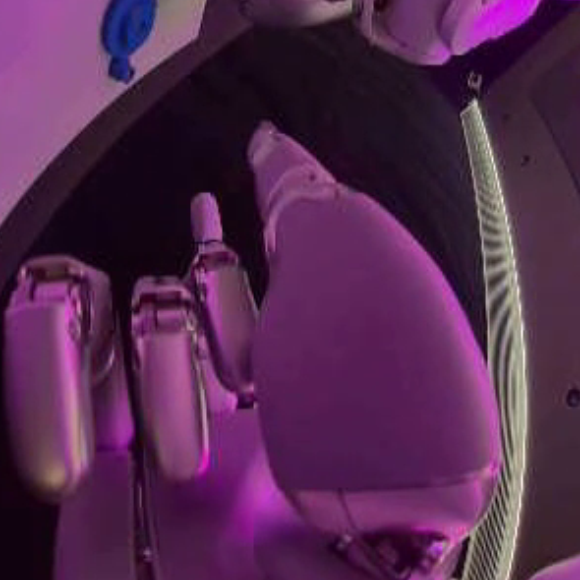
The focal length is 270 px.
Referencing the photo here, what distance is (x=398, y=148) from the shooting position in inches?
46.64

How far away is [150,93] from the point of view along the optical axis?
0.949ft

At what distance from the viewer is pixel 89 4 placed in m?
0.108

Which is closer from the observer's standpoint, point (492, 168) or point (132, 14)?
point (132, 14)

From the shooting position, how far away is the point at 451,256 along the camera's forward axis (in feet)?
3.922

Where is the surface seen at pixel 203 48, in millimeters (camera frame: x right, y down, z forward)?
(-142, -317, 344)

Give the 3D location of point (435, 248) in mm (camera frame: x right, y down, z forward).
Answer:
(691, -142, 1138)

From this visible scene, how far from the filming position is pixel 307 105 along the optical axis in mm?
946

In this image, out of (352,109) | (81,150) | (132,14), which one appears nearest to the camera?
(132,14)

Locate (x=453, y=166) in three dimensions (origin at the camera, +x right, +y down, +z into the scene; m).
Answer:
(1.085, -0.622, 1.465)

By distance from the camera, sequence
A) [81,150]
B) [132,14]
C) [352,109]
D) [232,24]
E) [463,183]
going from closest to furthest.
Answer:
1. [132,14]
2. [81,150]
3. [232,24]
4. [352,109]
5. [463,183]

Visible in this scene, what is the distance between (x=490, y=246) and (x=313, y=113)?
49.31 inches

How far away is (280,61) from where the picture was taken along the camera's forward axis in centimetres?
93.3

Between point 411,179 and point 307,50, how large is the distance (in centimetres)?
72.0

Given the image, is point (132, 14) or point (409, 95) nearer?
point (132, 14)

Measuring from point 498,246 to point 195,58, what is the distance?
1702 millimetres

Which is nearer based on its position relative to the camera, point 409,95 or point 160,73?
point 160,73

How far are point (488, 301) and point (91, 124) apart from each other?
5.641ft

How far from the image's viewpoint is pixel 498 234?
1.312 m

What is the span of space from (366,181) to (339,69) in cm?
54.5

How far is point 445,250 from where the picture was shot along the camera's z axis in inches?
46.51

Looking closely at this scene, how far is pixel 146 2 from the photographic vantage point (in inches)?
5.77

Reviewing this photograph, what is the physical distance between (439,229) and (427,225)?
10.7 centimetres
